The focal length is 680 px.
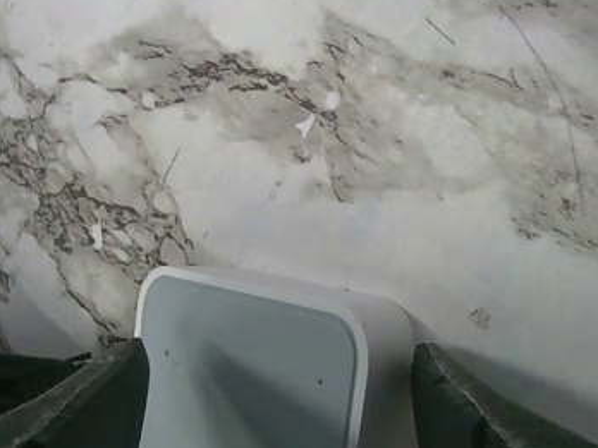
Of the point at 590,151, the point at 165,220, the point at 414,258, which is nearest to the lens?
the point at 590,151

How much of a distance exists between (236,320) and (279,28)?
7.8 centimetres

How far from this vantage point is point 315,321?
14.0 cm

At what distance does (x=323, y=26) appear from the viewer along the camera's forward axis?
172mm

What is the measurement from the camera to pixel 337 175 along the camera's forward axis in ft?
0.549

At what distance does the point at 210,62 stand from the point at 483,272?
9.9cm

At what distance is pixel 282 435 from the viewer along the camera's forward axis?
0.143 m

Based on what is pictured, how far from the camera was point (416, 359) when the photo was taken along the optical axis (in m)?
0.143

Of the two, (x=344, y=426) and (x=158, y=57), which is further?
(x=158, y=57)

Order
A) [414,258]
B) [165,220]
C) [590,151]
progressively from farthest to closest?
[165,220]
[414,258]
[590,151]

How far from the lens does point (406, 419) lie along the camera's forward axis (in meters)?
0.150

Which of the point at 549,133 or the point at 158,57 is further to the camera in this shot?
the point at 158,57

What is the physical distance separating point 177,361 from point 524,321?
81 millimetres

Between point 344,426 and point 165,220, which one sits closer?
point 344,426

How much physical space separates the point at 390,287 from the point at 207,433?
0.181 ft

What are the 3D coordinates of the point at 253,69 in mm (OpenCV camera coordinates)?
(-12, -41, 184)

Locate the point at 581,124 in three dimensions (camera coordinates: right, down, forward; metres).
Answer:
(0.056, -0.020, 0.135)

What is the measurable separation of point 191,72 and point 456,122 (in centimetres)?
8.4

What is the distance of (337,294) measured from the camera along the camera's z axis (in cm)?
15.2

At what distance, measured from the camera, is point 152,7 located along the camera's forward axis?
8.23 inches

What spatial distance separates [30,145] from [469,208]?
167 millimetres

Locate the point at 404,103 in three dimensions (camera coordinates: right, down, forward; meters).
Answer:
(0.024, -0.028, 0.158)

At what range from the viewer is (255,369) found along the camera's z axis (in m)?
0.149
